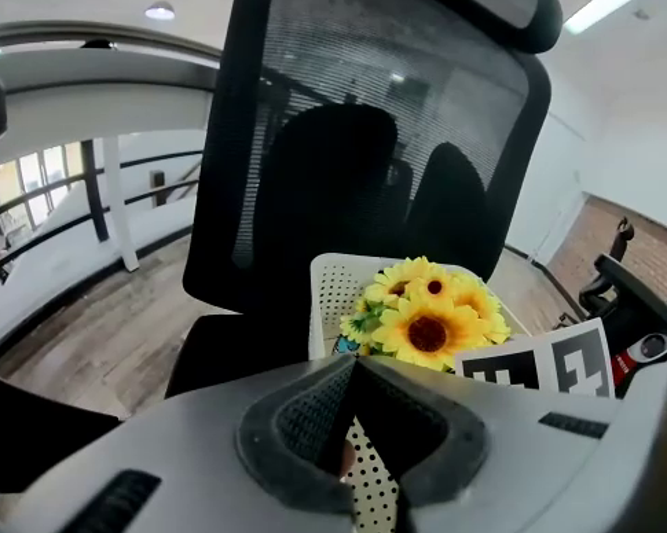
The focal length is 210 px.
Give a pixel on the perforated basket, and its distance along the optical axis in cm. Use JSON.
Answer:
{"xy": [330, 297], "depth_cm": 26.4}

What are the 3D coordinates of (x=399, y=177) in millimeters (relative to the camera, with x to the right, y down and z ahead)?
(76, -104, 222)

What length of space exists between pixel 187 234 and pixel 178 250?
15.4 cm

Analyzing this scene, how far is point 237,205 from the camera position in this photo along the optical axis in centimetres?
19.8

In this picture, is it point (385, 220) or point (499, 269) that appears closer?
point (385, 220)

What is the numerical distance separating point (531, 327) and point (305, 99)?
1.991 metres

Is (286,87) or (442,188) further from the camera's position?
(442,188)

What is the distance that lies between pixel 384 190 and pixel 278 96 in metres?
0.150

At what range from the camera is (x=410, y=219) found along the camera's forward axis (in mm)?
247

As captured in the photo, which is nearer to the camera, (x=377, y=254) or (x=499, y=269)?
(x=377, y=254)

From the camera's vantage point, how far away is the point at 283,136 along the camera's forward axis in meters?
0.180

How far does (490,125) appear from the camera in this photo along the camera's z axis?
0.683 feet

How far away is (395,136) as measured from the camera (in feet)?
0.657

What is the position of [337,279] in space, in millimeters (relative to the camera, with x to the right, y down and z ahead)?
(5, 16, 255)

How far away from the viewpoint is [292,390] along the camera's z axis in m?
0.073

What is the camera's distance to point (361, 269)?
10.10 inches

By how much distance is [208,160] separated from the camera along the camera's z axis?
0.555 feet

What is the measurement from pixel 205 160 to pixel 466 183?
12.36 inches

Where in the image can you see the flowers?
(432, 319)
